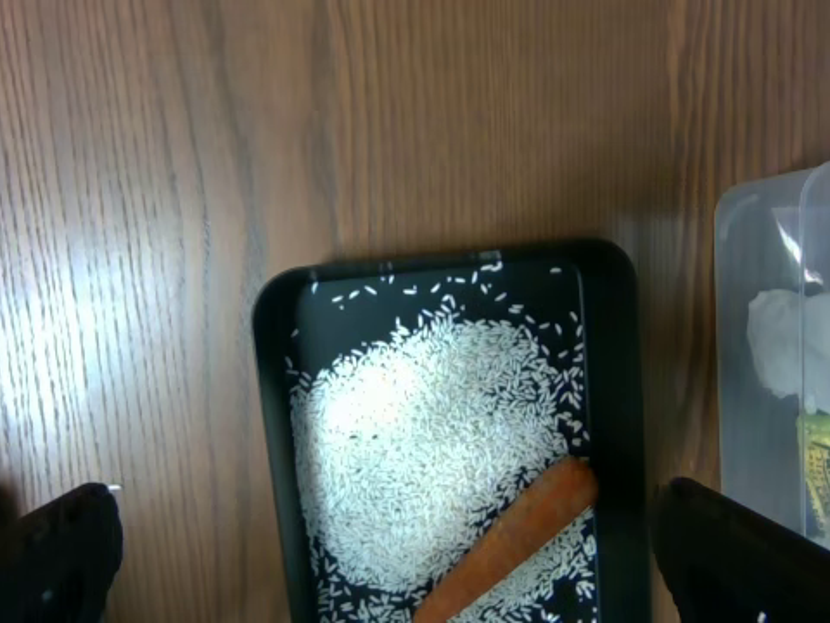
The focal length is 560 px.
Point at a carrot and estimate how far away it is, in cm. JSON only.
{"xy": [559, 494], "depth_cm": 30.0}
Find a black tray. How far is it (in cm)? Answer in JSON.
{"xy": [593, 279], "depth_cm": 30.3}
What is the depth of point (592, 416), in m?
0.320
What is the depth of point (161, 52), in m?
0.277
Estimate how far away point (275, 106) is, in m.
0.286
